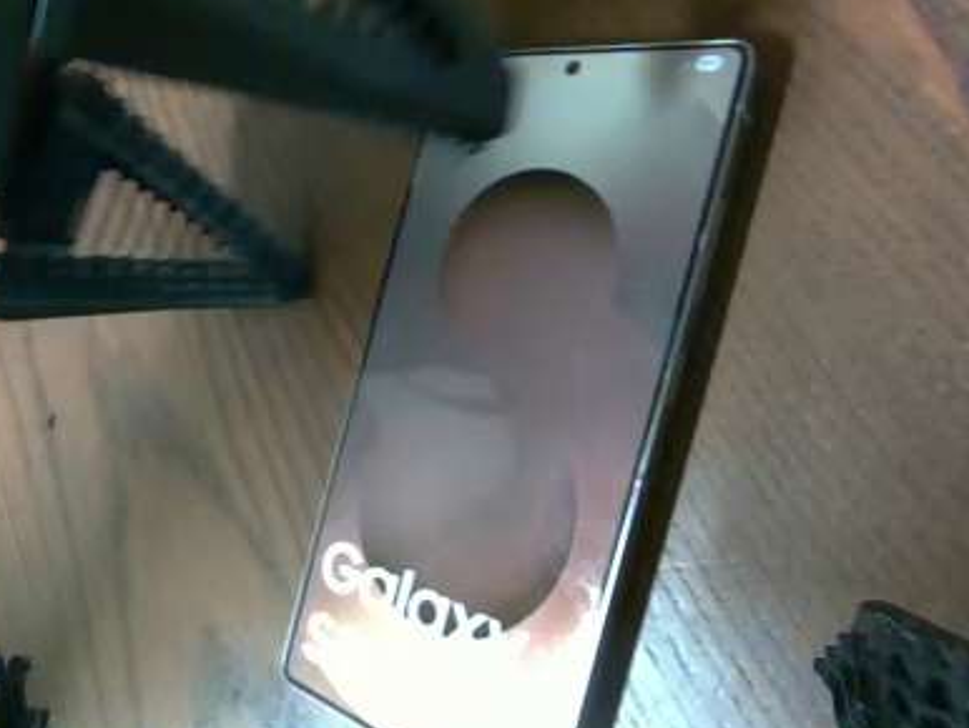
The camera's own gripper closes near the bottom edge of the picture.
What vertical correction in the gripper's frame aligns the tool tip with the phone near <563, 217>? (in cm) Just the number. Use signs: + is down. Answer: -4
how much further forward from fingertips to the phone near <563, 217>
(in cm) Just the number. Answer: 10
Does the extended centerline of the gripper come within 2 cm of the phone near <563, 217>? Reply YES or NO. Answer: NO
